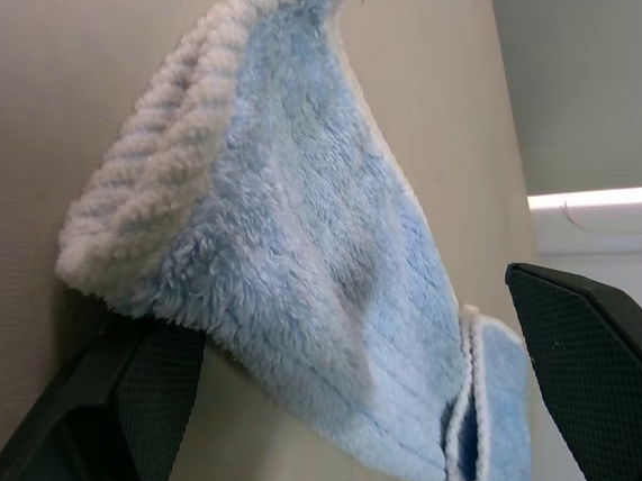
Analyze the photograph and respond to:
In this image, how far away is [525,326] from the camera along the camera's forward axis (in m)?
0.10

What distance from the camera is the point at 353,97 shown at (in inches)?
5.37

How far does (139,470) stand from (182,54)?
0.07 meters

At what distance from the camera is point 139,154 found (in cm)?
7.0

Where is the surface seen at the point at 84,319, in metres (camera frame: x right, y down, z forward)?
(-0.038, 0.013, 0.071)

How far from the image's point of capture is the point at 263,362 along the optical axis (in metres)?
0.09

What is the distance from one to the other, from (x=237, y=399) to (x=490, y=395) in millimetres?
167

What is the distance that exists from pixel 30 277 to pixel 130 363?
2.2 cm

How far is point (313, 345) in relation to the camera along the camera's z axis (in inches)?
3.78

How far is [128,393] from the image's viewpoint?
61 mm

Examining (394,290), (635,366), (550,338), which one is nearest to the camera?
(635,366)

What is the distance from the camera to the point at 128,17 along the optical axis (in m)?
0.08

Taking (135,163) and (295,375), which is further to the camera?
(295,375)

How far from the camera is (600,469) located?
2.77 inches

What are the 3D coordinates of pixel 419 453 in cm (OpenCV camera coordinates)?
(3.8, 8.1, 16.7)

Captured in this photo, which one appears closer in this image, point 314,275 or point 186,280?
point 186,280

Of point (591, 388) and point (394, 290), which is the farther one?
point (394, 290)

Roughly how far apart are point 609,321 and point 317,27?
94 mm

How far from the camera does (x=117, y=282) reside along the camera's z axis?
6.4 cm

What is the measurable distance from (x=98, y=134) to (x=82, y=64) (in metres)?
0.01

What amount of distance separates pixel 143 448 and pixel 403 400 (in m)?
0.12

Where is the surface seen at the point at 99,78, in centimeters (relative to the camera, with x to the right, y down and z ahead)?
(-3.8, -2.8, 7.5)

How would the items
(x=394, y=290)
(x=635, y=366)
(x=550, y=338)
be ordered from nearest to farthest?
(x=635, y=366) → (x=550, y=338) → (x=394, y=290)
